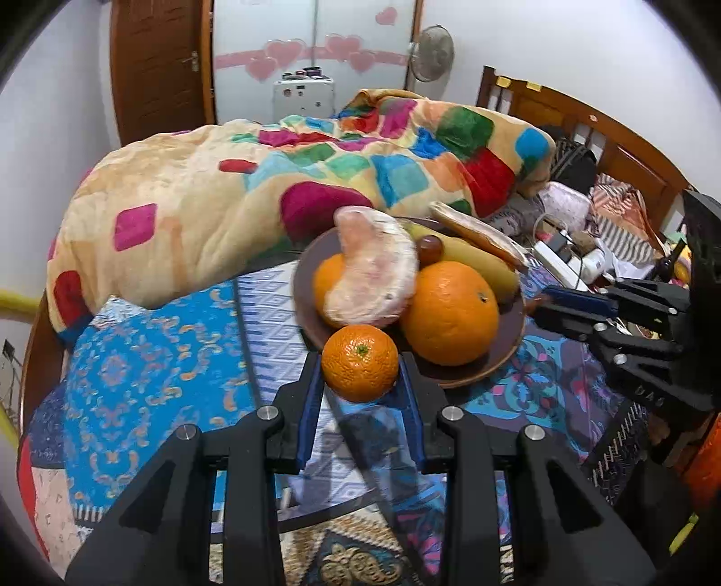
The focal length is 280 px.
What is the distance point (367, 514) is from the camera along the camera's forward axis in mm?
116

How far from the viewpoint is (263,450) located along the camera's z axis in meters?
0.06

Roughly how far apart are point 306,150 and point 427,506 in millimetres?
673

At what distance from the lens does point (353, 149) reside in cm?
57.1

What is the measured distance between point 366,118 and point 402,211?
650mm

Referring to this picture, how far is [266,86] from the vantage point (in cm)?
139.9

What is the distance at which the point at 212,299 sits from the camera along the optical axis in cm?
22.3

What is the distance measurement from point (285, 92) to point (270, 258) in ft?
4.60

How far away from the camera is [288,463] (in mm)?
62

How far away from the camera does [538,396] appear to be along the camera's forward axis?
0.17 meters

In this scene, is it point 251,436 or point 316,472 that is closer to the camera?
point 251,436

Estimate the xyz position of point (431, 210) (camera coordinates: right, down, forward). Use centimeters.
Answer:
(6.6, -7.5, 24.9)

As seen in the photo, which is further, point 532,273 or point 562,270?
point 562,270

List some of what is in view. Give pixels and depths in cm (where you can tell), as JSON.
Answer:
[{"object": "small mandarin", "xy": [359, 363], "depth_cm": 10.1}, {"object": "brown plate", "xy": [468, 376], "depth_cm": 16.1}, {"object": "dark grape", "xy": [429, 248], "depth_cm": 16.8}, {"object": "wooden headboard", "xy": [586, 130]}, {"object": "colourful blanket", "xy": [270, 189], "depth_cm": 37.6}, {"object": "fan", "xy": [431, 53]}]

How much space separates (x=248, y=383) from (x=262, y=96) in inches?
76.97

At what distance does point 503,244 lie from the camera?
0.20m

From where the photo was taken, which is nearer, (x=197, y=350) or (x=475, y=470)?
(x=475, y=470)

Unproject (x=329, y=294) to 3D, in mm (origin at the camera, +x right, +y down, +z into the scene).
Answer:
(-17, 2, 149)
